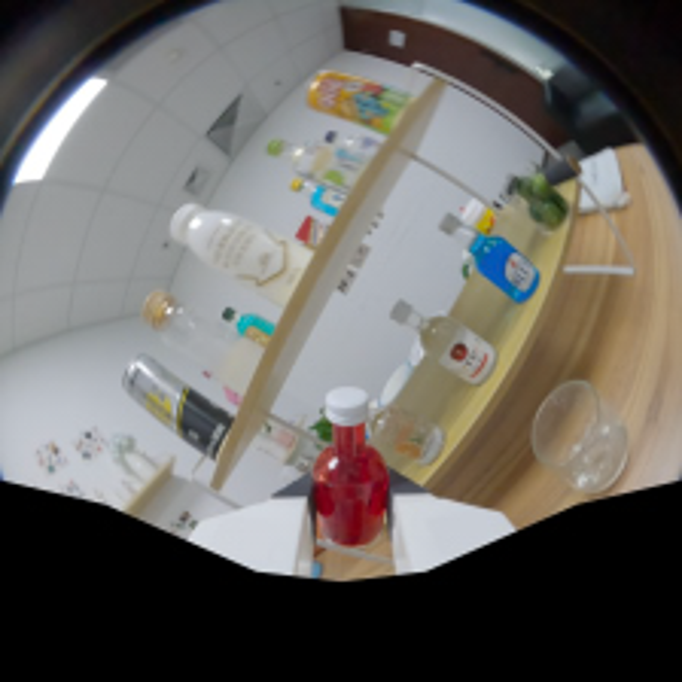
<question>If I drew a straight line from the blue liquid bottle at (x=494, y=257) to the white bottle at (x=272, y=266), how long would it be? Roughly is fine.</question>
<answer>7 in</answer>
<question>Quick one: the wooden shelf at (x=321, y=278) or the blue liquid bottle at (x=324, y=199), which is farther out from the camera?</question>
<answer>the blue liquid bottle</answer>
